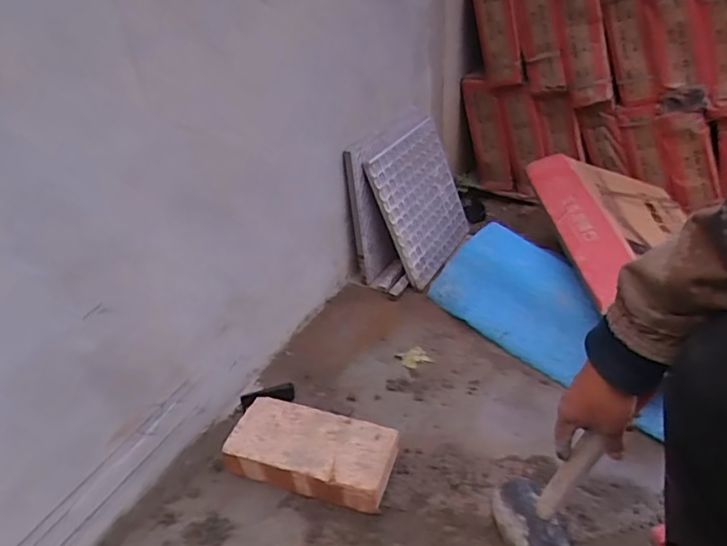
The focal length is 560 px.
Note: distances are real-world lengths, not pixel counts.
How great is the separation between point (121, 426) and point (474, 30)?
45.18 inches

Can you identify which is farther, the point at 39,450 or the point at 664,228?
the point at 664,228

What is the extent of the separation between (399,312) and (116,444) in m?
0.551

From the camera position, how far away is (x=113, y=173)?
641 millimetres

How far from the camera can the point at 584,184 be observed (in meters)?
1.152

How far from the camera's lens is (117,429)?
29.58 inches

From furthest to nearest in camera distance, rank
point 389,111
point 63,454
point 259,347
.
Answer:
point 389,111 > point 259,347 > point 63,454

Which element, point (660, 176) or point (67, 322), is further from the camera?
point (660, 176)

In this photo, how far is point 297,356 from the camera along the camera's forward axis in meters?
1.011

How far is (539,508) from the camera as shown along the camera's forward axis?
694 millimetres

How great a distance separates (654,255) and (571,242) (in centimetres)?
58.5

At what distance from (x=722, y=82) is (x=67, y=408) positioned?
54.10 inches

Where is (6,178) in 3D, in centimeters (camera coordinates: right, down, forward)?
(-33.6, -8.9, 55.0)

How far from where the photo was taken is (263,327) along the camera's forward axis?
0.993m

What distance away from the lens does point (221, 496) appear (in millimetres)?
813

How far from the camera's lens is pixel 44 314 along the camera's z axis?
0.620 m

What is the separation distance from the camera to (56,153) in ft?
1.905

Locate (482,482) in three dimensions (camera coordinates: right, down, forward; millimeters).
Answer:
(175, 308, 811)

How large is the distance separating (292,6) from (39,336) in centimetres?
56.8

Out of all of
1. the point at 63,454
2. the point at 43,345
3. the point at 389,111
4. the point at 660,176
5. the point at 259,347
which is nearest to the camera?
the point at 43,345

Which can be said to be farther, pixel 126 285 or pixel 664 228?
pixel 664 228

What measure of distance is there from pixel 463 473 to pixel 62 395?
0.544 meters

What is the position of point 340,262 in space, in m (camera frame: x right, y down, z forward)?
(-0.047, -0.022, 1.151)
